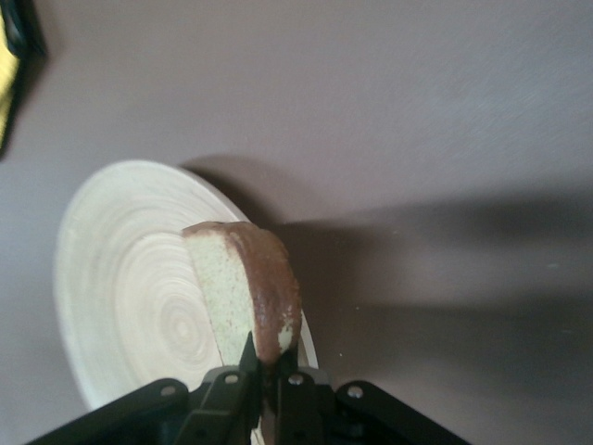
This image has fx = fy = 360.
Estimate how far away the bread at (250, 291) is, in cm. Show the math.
Physical span ~ 6.2 cm
Edge pixels: (228, 223), (273, 363)
Span in pixels = sqrt((273 - 228)**2 + (363 - 223)**2) = 147 px
Depth = focal length * physical span / span in pixels = 360 * 6.2 / 147 = 15.2 cm
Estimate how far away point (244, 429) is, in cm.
10.8
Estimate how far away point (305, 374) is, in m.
0.12
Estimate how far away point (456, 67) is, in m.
0.19
